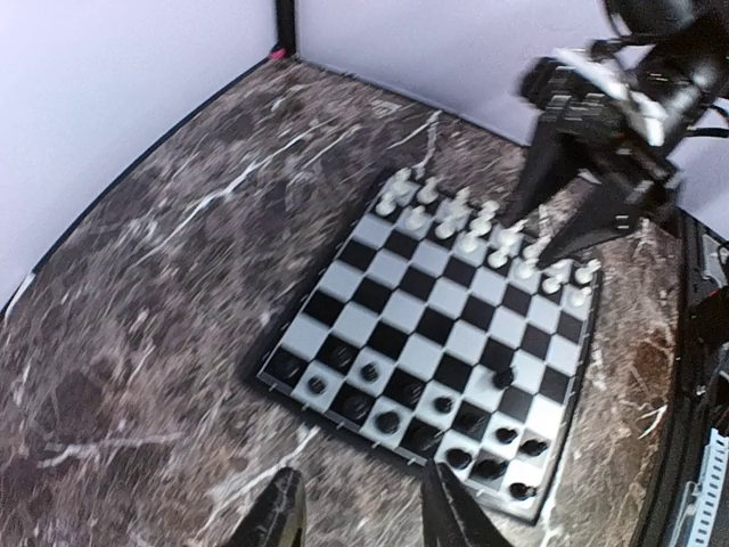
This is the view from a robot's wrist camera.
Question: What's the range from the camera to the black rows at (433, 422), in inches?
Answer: It's 11.7 in away.

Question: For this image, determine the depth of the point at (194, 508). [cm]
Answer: 26.5 cm, roughly.

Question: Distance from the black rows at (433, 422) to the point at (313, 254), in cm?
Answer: The distance is about 19.8 cm.

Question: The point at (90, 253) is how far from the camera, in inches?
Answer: The depth is 14.9 in.

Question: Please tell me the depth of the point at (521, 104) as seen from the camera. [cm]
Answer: It's roughly 51.0 cm from the lens.

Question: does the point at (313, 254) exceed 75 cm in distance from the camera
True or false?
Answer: false

